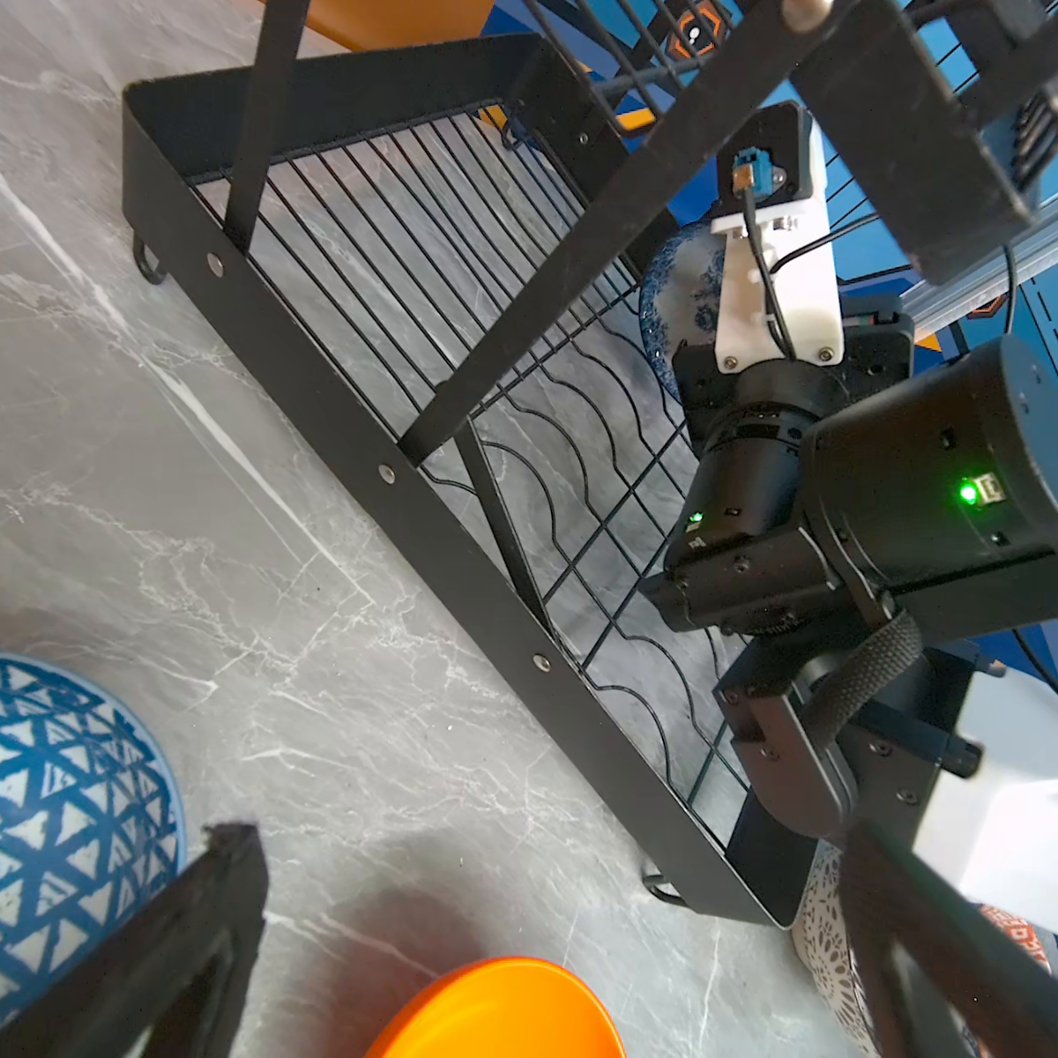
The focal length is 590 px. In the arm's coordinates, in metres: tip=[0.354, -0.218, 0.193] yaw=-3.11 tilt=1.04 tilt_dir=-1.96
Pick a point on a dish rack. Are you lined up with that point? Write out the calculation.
Dish rack: pixel (374, 460)
Spot straight below the gripper: (283, 838)
Gap right in the image ≈ 0.001 m
Gap up in the image ≈ 0.134 m
Image right, in the arm's axes = (cos(yaw), sin(yaw)) = (cos(-3.11), sin(-3.11)) = (-1.000, -0.032)
Image up, in the arm's axes = (-sin(yaw), cos(yaw)) = (0.032, -1.000)
Move = gap right * image right + gap up * image up = 0.001 * (-1.000, -0.032) + 0.134 * (0.032, -1.000) = (0.003, -0.134) m
Goal = tip + move = (0.354, -0.218) + (0.003, -0.134) = (0.357, -0.352) m
Length of the move = sqrt(0.003^2 + (-0.134)^2) = 0.134 m
Lined up (within 0.02 m)? 0.134 >= 0.02, so no
